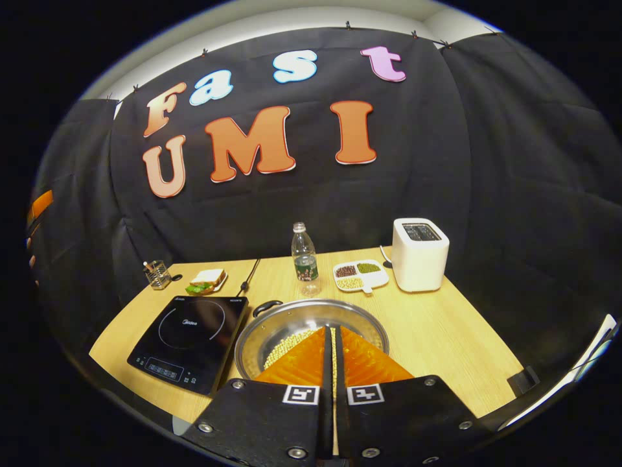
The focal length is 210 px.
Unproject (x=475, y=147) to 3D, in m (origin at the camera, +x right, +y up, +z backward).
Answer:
(0.755, 0.471, -0.658)

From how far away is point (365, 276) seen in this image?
1.868ft

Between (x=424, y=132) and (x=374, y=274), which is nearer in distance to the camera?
(x=374, y=274)

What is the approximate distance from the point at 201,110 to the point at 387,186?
893 mm

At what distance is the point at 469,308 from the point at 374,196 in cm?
58.4

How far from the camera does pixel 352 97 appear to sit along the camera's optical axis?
641mm

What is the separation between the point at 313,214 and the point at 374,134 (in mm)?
440

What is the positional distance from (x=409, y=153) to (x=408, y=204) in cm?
24.8

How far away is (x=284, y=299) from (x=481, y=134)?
43.97 inches

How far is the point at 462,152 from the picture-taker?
0.699 meters

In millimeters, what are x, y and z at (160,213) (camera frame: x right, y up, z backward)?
(-749, 119, -821)

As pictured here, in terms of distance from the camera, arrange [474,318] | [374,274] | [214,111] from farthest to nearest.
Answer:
[214,111] > [374,274] > [474,318]

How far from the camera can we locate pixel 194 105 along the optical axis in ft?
2.088

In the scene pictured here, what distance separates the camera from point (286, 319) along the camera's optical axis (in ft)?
1.265

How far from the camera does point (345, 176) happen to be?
76.5 cm

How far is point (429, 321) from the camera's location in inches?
14.34

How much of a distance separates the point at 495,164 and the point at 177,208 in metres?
1.442

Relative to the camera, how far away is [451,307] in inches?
15.17

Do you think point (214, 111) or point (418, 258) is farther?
point (214, 111)

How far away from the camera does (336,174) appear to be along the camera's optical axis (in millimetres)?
763

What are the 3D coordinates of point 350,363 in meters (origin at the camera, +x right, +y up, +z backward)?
(0.019, -0.077, -0.087)

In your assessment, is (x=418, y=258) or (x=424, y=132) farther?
(x=424, y=132)

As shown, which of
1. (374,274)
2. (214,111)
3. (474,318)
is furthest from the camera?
(214,111)
